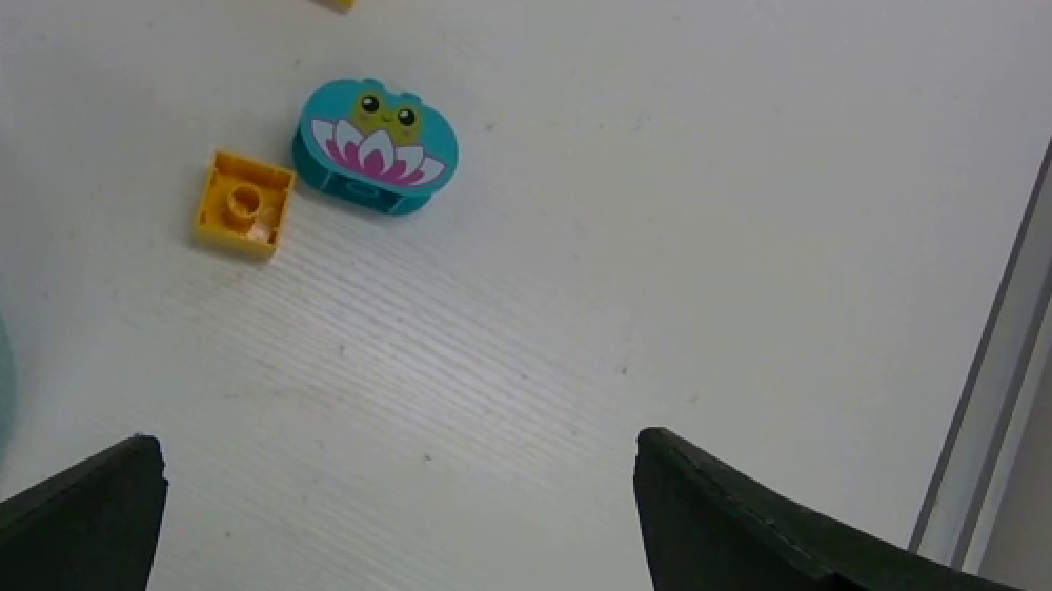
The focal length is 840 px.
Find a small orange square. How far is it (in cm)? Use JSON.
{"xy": [243, 211], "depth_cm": 32.4}
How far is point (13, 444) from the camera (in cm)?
30.3
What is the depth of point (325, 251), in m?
0.343
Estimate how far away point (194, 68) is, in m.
0.336
